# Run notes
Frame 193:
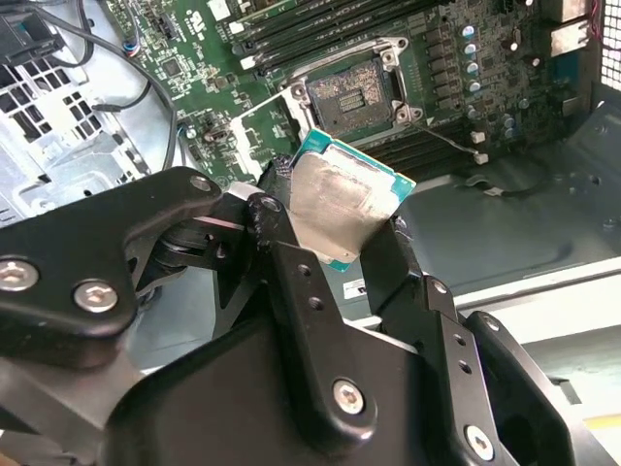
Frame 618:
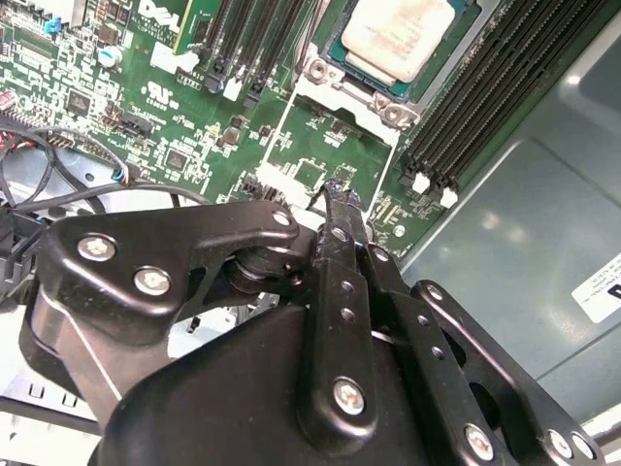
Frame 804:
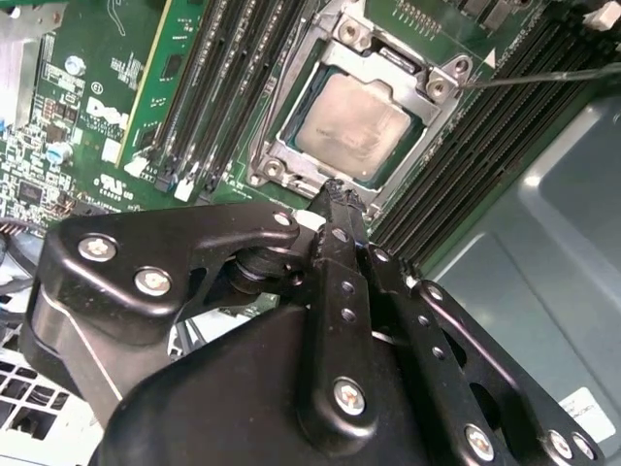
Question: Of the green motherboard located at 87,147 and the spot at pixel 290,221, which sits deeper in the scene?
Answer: the green motherboard located at 87,147

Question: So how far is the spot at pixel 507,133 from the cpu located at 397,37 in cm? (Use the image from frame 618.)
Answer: 8.8 centimeters

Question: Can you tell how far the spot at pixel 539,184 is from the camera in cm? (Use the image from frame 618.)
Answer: 18.7 centimeters

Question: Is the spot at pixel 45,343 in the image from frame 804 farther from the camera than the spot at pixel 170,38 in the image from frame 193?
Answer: no

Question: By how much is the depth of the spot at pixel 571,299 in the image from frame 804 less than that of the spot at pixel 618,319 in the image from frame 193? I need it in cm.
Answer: 7.8 centimeters

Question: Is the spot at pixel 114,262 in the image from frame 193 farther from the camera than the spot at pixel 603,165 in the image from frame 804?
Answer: no

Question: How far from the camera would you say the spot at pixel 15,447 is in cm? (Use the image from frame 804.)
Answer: 20.0 centimeters

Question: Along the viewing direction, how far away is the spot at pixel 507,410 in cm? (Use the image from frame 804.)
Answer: 9.0 centimeters

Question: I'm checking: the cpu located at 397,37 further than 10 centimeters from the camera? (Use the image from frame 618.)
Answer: yes

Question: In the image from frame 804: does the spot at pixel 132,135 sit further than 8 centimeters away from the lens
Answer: yes

